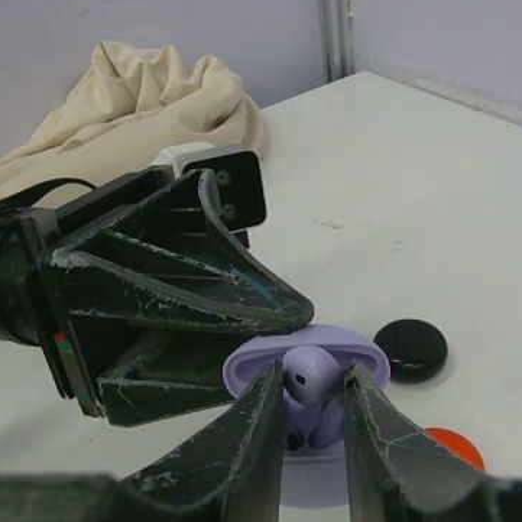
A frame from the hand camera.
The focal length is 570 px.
Is it false or true that the lilac earbud located at <313, 372> lies on the side of the black disc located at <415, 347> opposite the right?
true
If they were exactly equal in size, which would fill less of the frame: the black disc or the lilac earbud located at <313, 372>?
the black disc
Does nudging the black disc toward the right edge of the picture mean closing in on the lilac earbud located at <313, 372> sideways?
no
If the camera moved only as far as the lilac earbud located at <313, 372> is away, would it still fall short of the black disc?
yes
